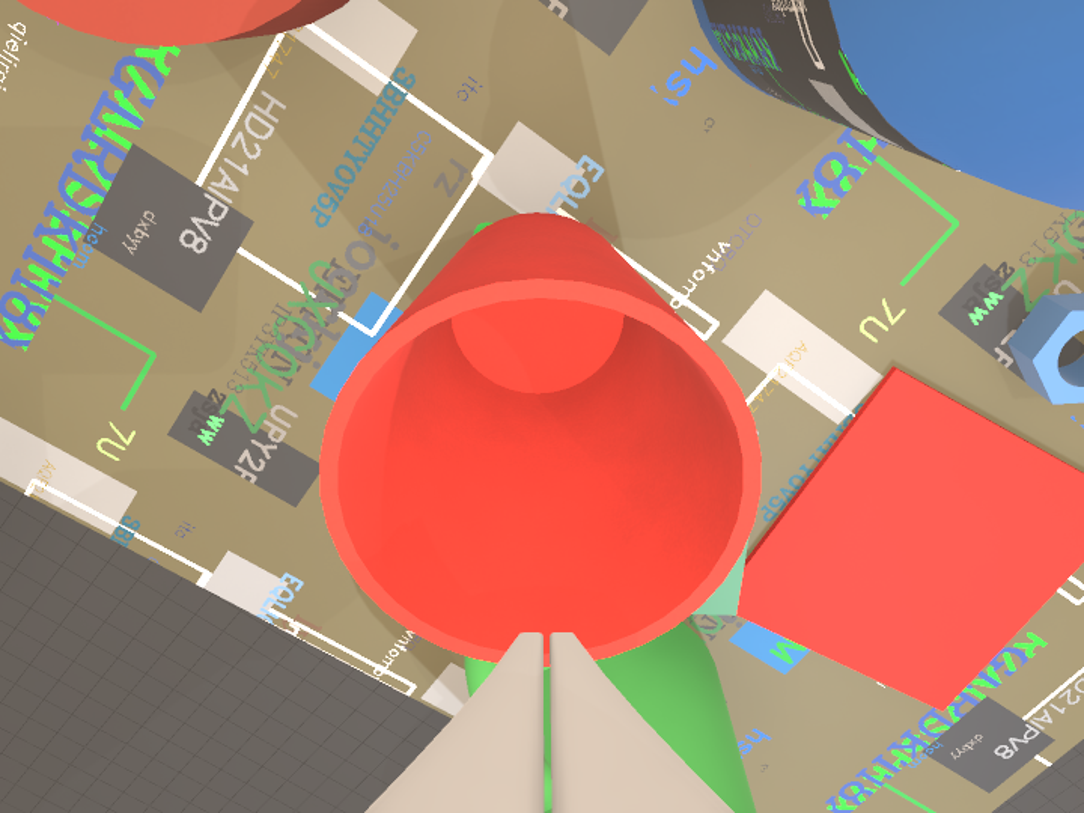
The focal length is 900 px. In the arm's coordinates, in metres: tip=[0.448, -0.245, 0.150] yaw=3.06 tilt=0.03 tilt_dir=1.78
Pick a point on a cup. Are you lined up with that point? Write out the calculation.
Cup: pixel (539, 452)
Going straight down, the gripper lands at: (538, 317)
Offset right in the image ~ -0.001 m
Offset up in the image ~ -0.024 m
Image right, in the arm's axes = (cos(yaw), sin(yaw)) = (cos(3.06), sin(3.06)) = (-0.997, 0.082)
Image up, in the arm's axes = (-sin(yaw), cos(yaw)) = (-0.082, -0.997)
Move = offset right * image right + offset up * image up = -0.001 * (-0.997, 0.082) + (-0.024) * (-0.082, -0.997) = (0.003, 0.024) m
Target = tip + move = (0.448, -0.245) + (0.003, 0.024) = (0.451, -0.221) m
Length of the move = sqrt(0.003**2 + 0.024**2) = 0.024 m
Lined up (within 0.02 m)? 0.024 >= 0.02, so no
